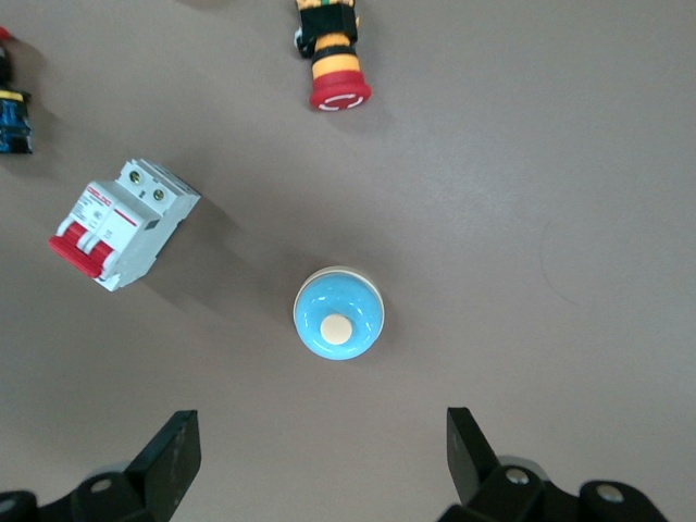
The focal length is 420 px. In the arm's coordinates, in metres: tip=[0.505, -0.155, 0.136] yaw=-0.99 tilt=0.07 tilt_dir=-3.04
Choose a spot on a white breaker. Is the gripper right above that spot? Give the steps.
White breaker: pixel (114, 233)
Spot straight below the gripper: (337, 329)
Error right in the picture: about -0.122 m
Error up in the picture: about 0.063 m
Picture right, in the arm's axes = (cos(yaw), sin(yaw)) = (cos(-0.99), sin(-0.99)) = (0.549, -0.836)
Picture up, in the arm's axes = (-sin(yaw), cos(yaw)) = (0.836, 0.549)
Move = error right * picture right + error up * picture up = -0.122 * (0.549, -0.836) + 0.063 * (0.836, 0.549) = (-0.014, 0.137) m
Goal = tip + move = (0.505, -0.155) + (-0.014, 0.137) = (0.491, -0.018) m
Distance to move = sqrt((-0.014)^2 + 0.137^2) = 0.138 m
Lined up (within 0.02 m)? 0.138 >= 0.02, so no
